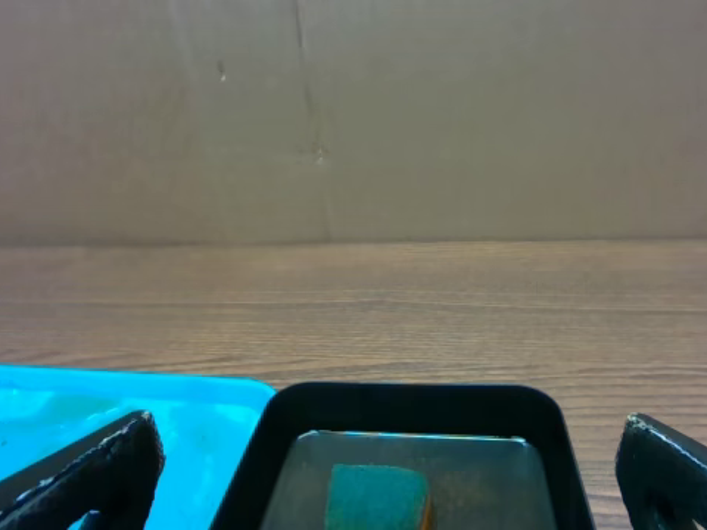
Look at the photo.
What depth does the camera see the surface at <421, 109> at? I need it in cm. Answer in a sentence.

The z-distance from the camera to the surface at <421, 109> is 55.5 cm.

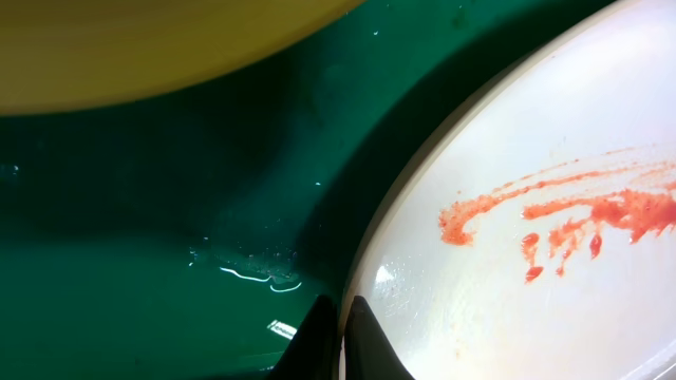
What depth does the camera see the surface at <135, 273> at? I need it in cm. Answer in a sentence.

The z-distance from the camera to the surface at <135, 273> is 9.3 cm.

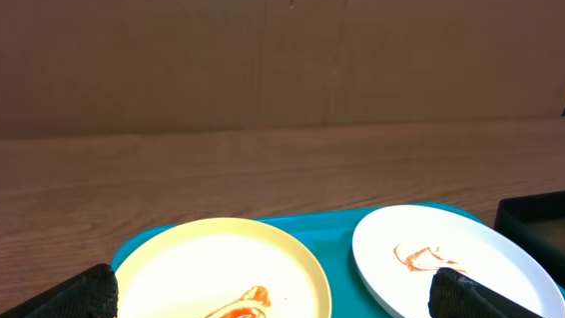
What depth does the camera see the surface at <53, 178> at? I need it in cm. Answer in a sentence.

The z-distance from the camera to the surface at <53, 178> is 43.6 cm.

